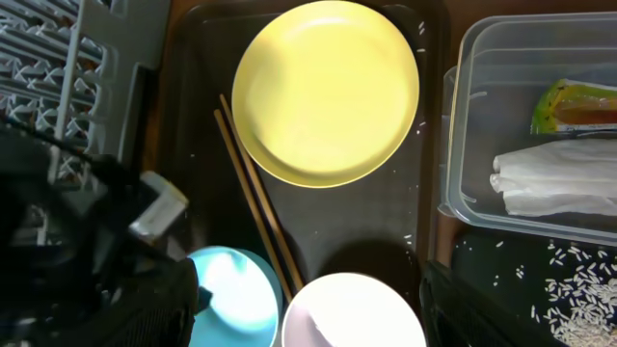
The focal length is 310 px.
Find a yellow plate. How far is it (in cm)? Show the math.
Location: (326, 85)
Edge pixels: (257, 161), (393, 25)
Size in the image = sqrt((393 - 257)^2 + (161 - 25)^2) = 192 px
Physical size: about 18.6 cm
Distance = focal length * physical size / size in the image = 310 * 18.6 / 192 = 30.0 cm
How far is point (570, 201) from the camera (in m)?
0.247
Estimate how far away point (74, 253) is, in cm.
20.4
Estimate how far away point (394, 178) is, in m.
0.300
